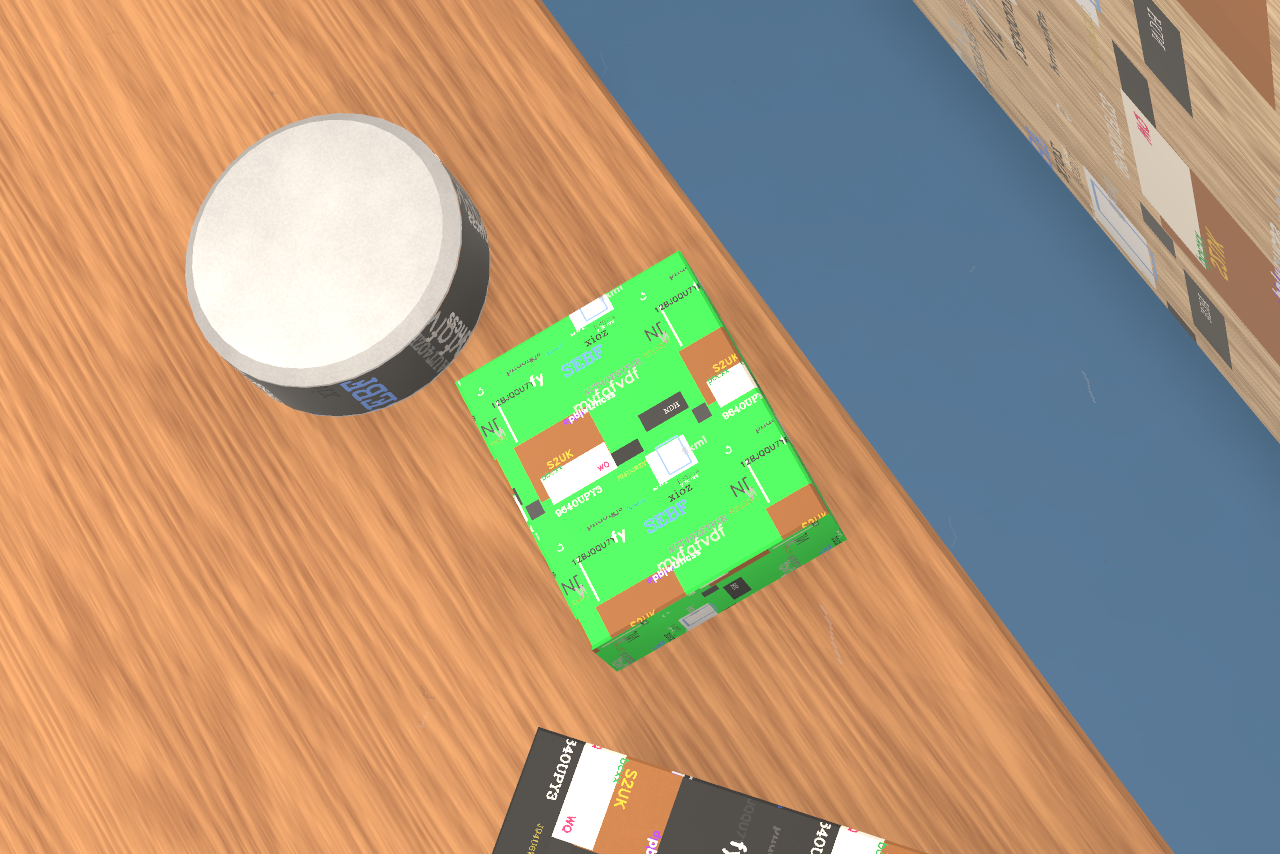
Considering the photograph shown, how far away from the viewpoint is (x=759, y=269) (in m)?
1.510

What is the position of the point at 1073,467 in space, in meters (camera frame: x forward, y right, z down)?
(1.422, 0.238, 0.022)

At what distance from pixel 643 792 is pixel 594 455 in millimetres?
105

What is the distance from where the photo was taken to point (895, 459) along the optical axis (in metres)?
1.451

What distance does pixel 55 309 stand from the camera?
0.800 meters

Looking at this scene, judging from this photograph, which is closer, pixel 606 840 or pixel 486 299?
pixel 606 840

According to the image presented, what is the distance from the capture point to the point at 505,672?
2.370 feet

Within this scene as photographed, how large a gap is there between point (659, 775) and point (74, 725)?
0.660ft

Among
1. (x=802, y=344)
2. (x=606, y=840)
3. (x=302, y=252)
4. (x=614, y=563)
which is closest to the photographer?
(x=606, y=840)

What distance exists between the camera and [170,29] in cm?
82.2

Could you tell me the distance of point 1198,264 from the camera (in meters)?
1.281

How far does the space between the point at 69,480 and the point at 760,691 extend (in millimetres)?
226

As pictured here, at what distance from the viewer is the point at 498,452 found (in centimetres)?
71.5

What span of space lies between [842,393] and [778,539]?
2.599 ft

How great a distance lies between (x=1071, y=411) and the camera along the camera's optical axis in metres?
1.433

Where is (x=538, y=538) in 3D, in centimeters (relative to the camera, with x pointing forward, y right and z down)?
(70.3, -2.8, 3.0)

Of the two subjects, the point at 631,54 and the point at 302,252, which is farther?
the point at 631,54
